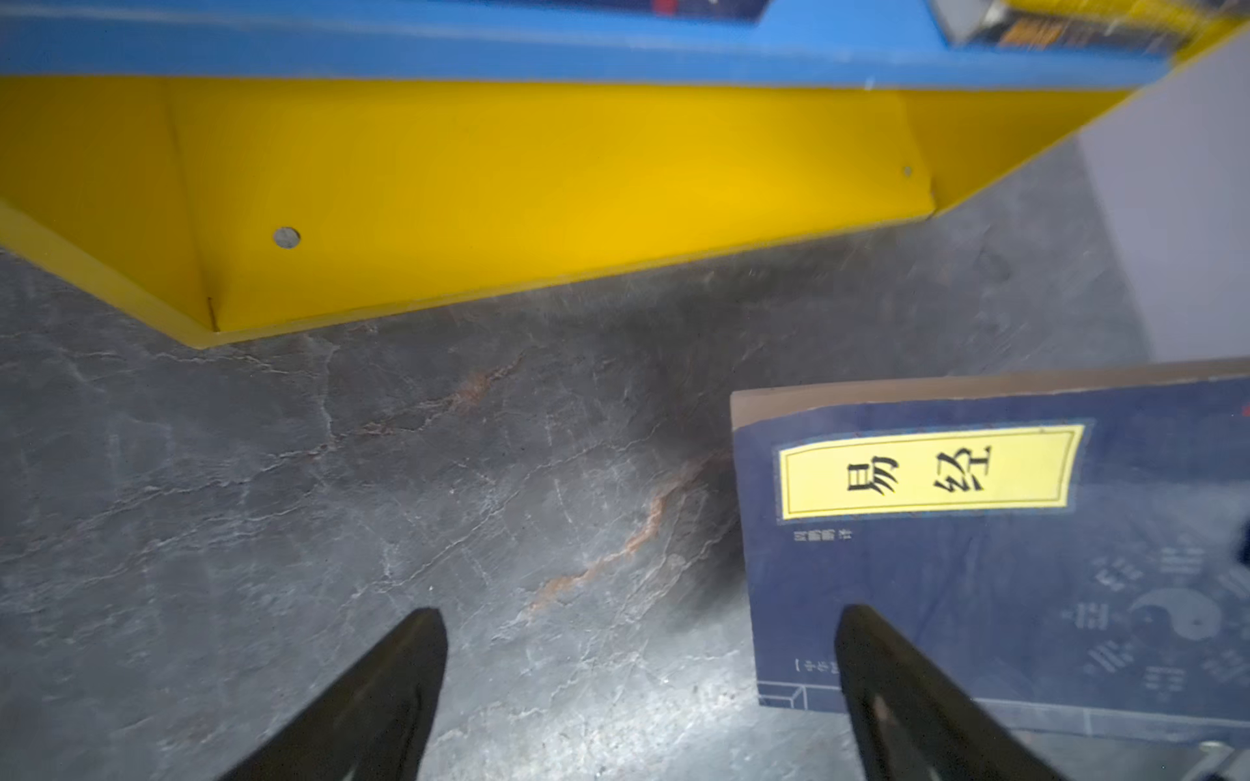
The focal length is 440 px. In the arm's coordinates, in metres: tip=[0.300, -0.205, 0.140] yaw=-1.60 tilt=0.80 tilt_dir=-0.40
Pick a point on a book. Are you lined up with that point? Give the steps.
Book: pixel (980, 575)
Going straight down, the gripper lands at: (533, 570)
Offset right in the image ~ 0.137 m
Offset up in the image ~ 0.005 m
Image right, in the arm's axes = (cos(yaw), sin(yaw)) = (cos(-1.60), sin(-1.60)) = (-0.029, -1.000)
Image up, in the arm's axes = (-sin(yaw), cos(yaw)) = (1.000, -0.029)
Move = offset right * image right + offset up * image up = 0.137 * (-0.029, -1.000) + 0.005 * (1.000, -0.029) = (0.001, -0.137) m
New position = tip + move = (0.300, -0.205) + (0.001, -0.137) = (0.301, -0.342) m
Length of the move = sqrt(0.001**2 + (-0.137)**2) = 0.137 m
Lined up (within 0.02 m)? 0.137 >= 0.02, so no
